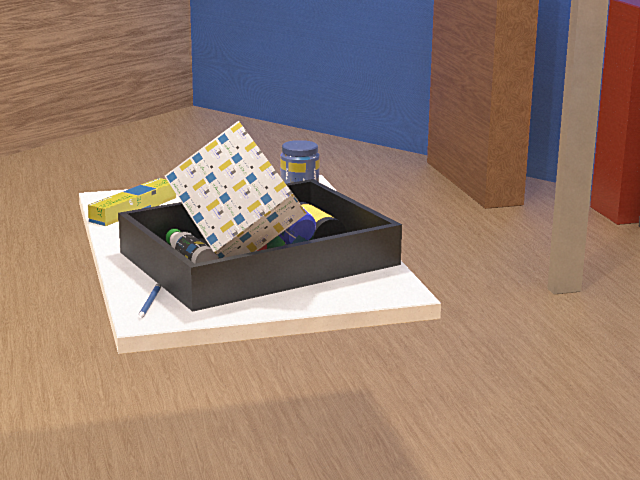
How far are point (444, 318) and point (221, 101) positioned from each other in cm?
257.8

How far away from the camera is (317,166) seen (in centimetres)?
228.8

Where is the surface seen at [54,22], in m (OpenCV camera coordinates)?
(-1.141, -0.934, 5.007)

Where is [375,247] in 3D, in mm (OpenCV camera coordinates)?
(95, 13, 1991)

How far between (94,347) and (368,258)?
4.738 feet

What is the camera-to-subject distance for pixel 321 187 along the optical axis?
219.9cm

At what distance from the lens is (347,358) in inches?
124.85

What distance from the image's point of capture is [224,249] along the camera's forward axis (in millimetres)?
1880

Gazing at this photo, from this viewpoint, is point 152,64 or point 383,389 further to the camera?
point 152,64

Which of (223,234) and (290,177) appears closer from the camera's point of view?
(223,234)

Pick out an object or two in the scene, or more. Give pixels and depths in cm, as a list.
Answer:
- pen [150, 300]: 185.5 cm

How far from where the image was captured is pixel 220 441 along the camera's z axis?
275.3 centimetres

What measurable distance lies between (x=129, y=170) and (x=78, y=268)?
1.077 meters

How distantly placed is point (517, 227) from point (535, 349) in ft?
3.295

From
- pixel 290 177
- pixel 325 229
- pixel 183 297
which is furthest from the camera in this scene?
pixel 290 177

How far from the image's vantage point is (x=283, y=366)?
10.246 ft

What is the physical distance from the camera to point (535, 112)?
4639 millimetres

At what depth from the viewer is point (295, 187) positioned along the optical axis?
221.7cm
